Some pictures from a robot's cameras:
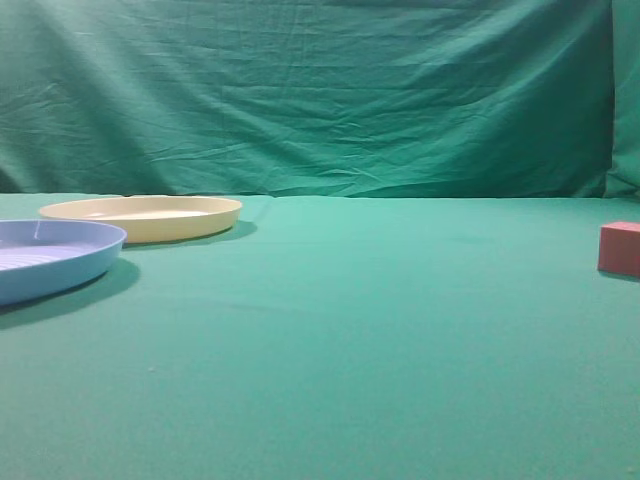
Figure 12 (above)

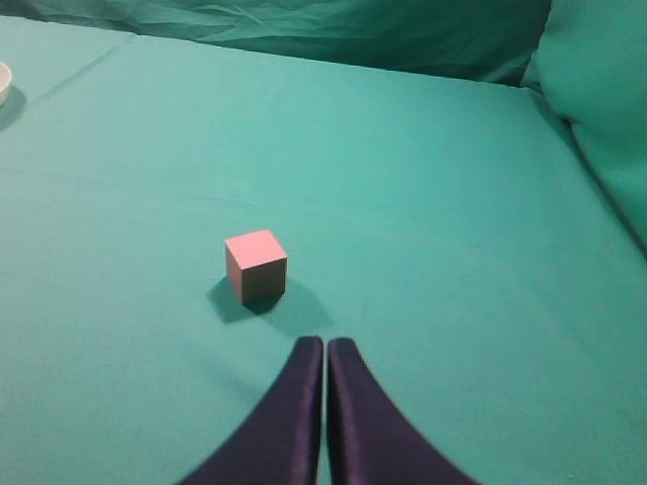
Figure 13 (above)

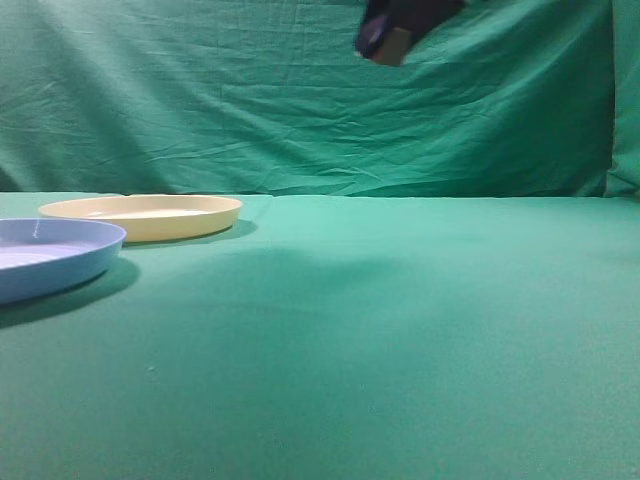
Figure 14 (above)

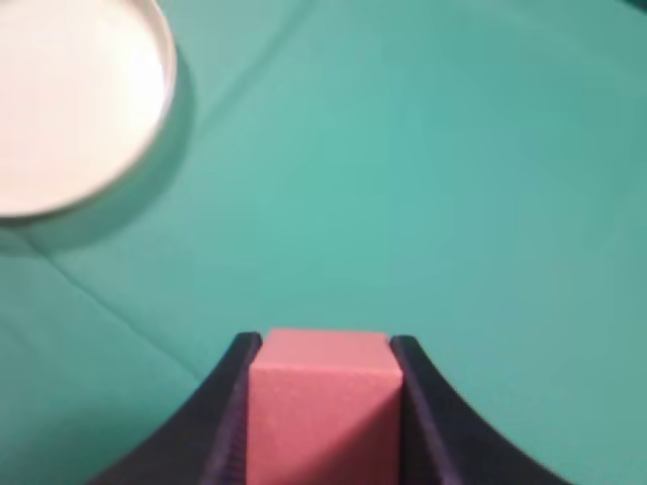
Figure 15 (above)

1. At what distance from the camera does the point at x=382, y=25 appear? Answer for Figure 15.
Approximately 36.9 centimeters.
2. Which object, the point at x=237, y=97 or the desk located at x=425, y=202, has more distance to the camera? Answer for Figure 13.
The point at x=237, y=97.
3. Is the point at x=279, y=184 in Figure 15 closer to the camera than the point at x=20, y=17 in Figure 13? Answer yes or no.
Yes.
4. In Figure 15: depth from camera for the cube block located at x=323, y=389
Approximately 9.7 centimeters.
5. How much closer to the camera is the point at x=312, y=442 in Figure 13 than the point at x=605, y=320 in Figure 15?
21.7 centimeters.
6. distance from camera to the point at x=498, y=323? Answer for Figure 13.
Approximately 32.1 centimeters.
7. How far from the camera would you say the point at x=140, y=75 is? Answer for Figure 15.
Approximately 34.0 centimeters.
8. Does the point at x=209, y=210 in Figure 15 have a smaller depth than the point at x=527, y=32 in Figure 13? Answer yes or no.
Yes.
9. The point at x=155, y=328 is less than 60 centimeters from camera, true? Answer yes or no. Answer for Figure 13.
Yes.
